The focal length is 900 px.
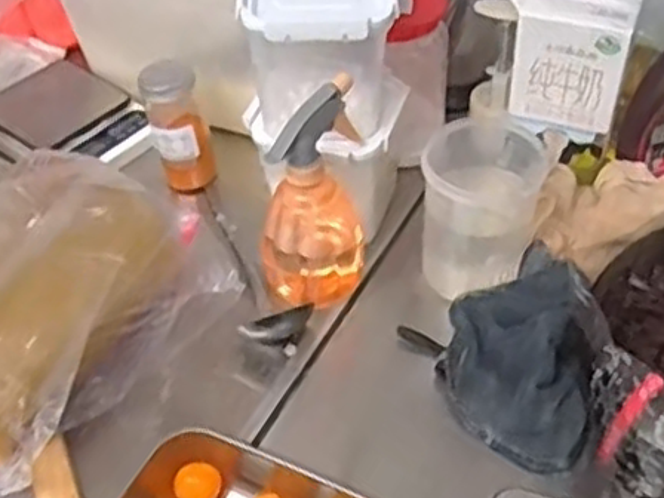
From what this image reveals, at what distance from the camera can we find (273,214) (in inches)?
28.59

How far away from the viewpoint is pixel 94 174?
2.520 ft

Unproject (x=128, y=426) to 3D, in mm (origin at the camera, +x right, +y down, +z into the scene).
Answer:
(-160, 139, 704)

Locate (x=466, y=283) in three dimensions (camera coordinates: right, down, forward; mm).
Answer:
(113, 29, 760)

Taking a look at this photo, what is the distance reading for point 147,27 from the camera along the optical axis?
898 millimetres

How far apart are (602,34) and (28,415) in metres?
0.527

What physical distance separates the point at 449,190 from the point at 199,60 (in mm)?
343

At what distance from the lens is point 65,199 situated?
0.744 metres

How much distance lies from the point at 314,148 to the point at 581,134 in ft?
0.830

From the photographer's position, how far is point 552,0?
2.405 feet

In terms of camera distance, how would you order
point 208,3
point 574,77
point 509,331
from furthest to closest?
point 208,3
point 574,77
point 509,331

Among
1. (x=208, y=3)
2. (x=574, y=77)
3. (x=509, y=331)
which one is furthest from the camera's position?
(x=208, y=3)

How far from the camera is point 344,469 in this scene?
2.222ft

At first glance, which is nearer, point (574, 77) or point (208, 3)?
point (574, 77)

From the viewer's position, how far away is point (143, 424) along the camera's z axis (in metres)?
0.708

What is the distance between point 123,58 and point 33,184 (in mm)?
236

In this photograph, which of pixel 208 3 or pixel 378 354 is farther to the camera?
pixel 208 3

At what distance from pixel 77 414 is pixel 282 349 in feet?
0.555

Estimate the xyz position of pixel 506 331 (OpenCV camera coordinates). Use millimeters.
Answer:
(133, 63, 687)

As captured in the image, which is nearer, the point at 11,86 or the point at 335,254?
the point at 335,254

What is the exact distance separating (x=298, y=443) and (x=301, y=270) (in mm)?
154

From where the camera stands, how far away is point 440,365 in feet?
2.341

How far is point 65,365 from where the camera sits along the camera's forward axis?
66.8cm
